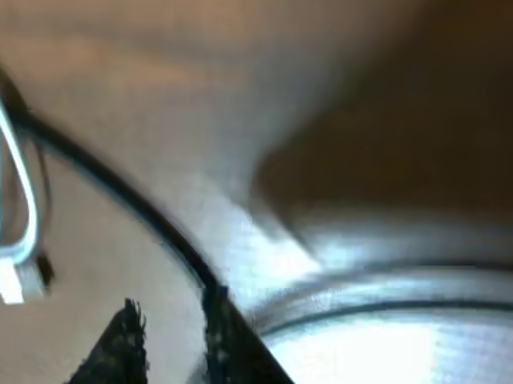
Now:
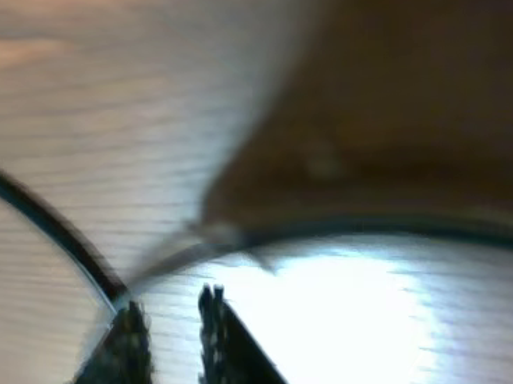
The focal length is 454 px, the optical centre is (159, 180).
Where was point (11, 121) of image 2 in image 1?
[154, 138]
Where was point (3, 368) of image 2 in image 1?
hidden
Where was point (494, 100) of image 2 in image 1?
out of view
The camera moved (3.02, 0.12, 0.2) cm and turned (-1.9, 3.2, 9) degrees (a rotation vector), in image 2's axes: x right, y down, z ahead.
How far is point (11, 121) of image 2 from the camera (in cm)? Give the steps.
Same point in image 1: (154, 138)
Lens distortion: small
Corrected for the turn = (154, 138) rotated by (1.9, -3.2, -9) degrees = (121, 126)
Shift in x = 121 - 11 = 110 px
Pixels from centre = 121 - 159 = -38 px
Depth = (focal length * move right - pixels from centre * move ahead) / shift = (454 * 3.02 - (-38) * 0.2) / 110 = (1371.08 - (-7.6)) / 110 = 1378.68 / 110 = 12.5 cm
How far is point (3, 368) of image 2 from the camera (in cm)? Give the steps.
Same point in image 1: hidden, so can't triangulate
Estimated depth ~ 17.8 cm
